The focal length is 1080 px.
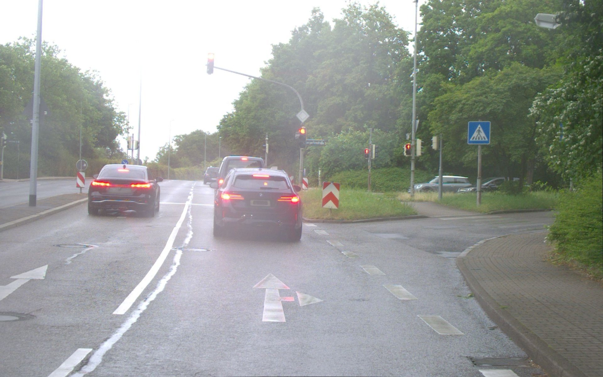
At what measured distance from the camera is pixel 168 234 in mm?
22866

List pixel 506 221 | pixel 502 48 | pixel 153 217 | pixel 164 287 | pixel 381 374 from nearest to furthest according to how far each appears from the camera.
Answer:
pixel 381 374, pixel 164 287, pixel 153 217, pixel 506 221, pixel 502 48

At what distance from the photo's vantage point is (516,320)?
11021 millimetres

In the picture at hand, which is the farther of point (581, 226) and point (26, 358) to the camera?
point (581, 226)

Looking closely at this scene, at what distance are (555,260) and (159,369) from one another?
1212 centimetres

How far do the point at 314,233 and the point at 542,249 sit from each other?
226 inches

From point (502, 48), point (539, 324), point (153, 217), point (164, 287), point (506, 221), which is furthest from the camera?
point (502, 48)

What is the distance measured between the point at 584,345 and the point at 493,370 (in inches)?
43.2

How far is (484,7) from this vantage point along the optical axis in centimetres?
7341

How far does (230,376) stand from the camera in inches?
324

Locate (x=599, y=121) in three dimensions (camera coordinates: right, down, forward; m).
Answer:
(5.49, -1.15, 19.71)

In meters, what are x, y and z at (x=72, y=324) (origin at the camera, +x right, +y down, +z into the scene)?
(-2.20, 1.34, 10.44)

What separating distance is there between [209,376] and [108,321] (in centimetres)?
286

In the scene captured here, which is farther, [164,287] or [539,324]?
[164,287]

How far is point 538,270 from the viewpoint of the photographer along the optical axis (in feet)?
56.3

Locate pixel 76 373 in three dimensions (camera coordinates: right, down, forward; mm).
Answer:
(-1687, 1417, 8136)

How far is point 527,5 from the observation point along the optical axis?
218 ft

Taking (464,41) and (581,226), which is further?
(464,41)

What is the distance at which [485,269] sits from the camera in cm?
1754

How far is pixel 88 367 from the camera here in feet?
27.5

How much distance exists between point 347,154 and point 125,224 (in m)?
49.8

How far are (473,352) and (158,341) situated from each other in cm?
281

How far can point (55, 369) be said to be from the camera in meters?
8.20
